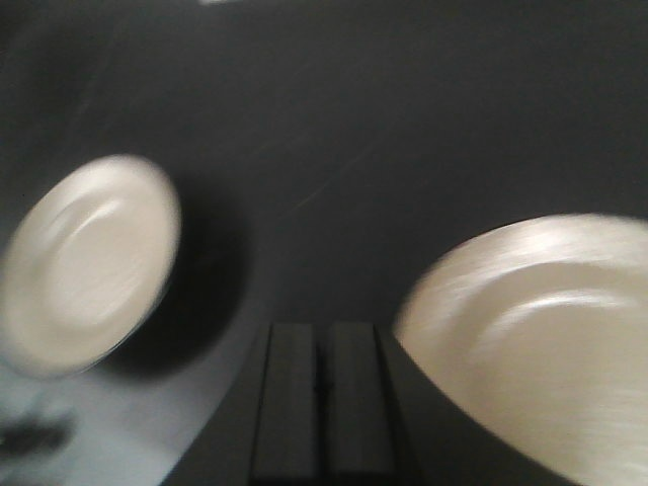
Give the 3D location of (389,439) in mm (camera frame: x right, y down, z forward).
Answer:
(11, 35, 82)

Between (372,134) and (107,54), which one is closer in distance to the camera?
(372,134)

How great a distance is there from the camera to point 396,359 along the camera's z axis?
0.10 meters

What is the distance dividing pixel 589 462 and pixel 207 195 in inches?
15.36

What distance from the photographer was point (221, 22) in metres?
0.63

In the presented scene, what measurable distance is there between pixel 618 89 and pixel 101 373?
0.51 m

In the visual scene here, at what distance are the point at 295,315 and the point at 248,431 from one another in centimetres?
33.9

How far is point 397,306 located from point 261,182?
0.625 feet

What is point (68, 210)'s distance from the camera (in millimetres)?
527

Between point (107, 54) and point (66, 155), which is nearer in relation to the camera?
point (66, 155)

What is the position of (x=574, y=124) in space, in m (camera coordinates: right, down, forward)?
(0.195, -0.080, 0.393)

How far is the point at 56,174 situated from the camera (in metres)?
0.63

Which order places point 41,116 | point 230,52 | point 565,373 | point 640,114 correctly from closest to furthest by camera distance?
point 565,373, point 640,114, point 230,52, point 41,116

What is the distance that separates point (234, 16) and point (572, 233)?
0.49 m

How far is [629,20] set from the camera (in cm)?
41.6

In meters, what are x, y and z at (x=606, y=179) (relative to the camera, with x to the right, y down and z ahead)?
(0.205, -0.034, 0.365)

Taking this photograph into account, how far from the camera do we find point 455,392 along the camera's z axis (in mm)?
313

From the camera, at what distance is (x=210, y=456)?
0.237ft

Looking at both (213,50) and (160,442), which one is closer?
(160,442)

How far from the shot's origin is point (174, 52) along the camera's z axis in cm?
64.0

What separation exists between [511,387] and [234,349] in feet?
0.73

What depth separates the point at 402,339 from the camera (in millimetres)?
325

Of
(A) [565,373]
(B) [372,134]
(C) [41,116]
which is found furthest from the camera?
(C) [41,116]
